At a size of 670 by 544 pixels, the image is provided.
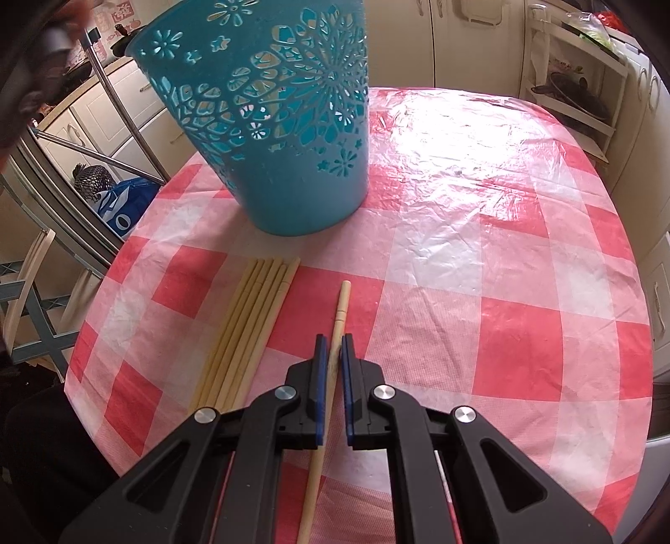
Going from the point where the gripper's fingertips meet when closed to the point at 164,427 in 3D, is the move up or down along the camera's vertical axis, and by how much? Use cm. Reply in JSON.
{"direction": "down", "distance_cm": 5.3}

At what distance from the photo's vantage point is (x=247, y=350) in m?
0.131

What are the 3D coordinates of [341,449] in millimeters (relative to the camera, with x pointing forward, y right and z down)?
(99, 3, 77)

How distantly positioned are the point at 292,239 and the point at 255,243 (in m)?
0.028

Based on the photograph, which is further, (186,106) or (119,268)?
(119,268)

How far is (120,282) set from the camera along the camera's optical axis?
0.180 metres

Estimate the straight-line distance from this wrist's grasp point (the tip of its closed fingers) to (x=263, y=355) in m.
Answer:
0.039

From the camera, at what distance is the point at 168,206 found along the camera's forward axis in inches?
8.66

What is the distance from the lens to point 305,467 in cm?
9.6

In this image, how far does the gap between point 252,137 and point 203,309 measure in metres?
0.109

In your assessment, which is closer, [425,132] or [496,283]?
[496,283]

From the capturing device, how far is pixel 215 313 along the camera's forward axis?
14.8cm

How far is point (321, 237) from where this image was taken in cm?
16.4

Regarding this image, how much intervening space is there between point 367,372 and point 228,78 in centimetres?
12.6

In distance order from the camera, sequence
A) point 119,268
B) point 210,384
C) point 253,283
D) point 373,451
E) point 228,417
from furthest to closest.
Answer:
point 119,268 > point 253,283 > point 210,384 > point 373,451 > point 228,417

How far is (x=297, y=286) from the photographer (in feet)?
0.488

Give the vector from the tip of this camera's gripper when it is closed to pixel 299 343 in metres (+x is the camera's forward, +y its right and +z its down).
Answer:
(0.001, -0.020, -0.004)

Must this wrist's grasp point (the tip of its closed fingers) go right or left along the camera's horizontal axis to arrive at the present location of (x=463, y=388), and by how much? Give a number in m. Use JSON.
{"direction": "right", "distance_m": 0.059}

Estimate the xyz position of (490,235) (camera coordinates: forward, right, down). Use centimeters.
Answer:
(14.0, 9.9, -2.8)

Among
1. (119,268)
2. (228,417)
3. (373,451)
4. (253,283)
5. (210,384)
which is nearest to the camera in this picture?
(228,417)

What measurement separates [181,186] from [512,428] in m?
0.342

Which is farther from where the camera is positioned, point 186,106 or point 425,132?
point 425,132

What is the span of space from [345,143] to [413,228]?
6.7 centimetres

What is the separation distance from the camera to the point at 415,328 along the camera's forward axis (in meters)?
0.123

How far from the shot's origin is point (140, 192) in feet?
1.714

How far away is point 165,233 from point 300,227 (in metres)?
0.141

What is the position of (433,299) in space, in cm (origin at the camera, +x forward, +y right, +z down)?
(12.9, 5.2, 1.0)
